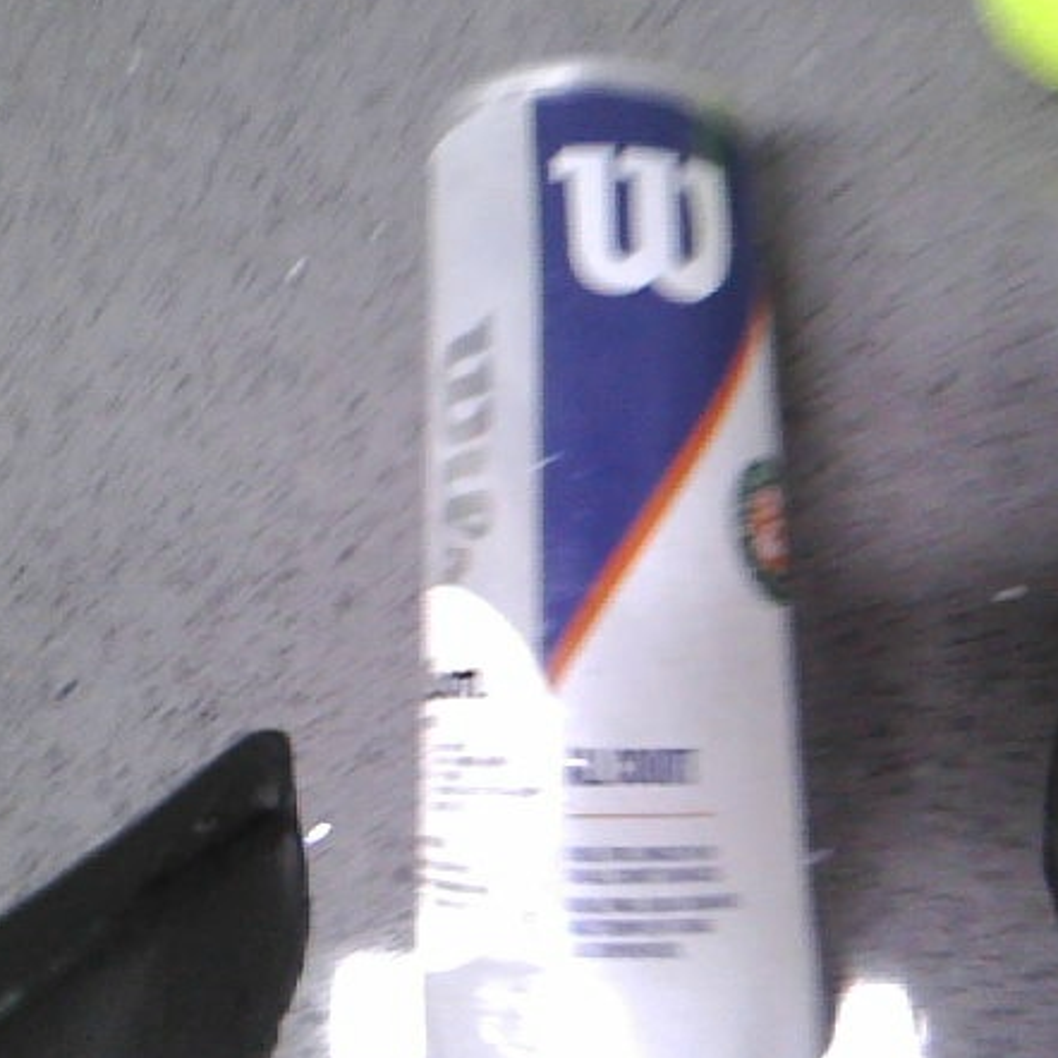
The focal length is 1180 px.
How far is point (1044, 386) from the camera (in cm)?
28.0
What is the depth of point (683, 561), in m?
0.218
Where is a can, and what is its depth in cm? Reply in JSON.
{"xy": [616, 932], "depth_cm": 20.3}
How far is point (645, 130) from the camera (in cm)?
23.6
